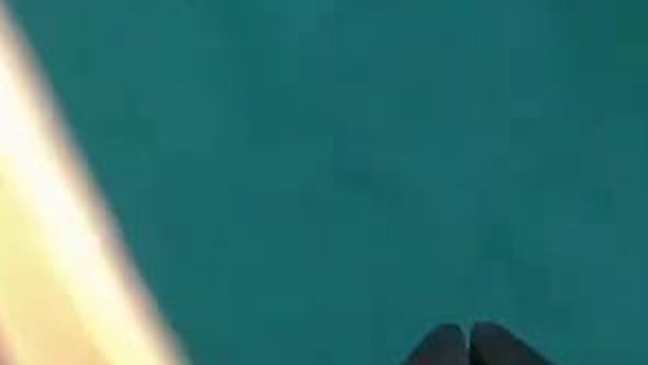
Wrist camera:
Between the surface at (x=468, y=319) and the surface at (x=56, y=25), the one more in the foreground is the surface at (x=468, y=319).
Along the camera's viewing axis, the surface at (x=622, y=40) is 18.0 centimeters out.
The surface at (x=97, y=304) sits 26.5 centimeters from the camera.
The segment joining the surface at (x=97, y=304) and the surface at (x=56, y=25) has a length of 10.1 centimeters.
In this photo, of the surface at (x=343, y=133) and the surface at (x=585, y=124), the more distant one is the surface at (x=343, y=133).
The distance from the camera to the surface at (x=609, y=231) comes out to 18.2 centimeters.
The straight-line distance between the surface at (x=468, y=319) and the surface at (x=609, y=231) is 4.7 centimeters.
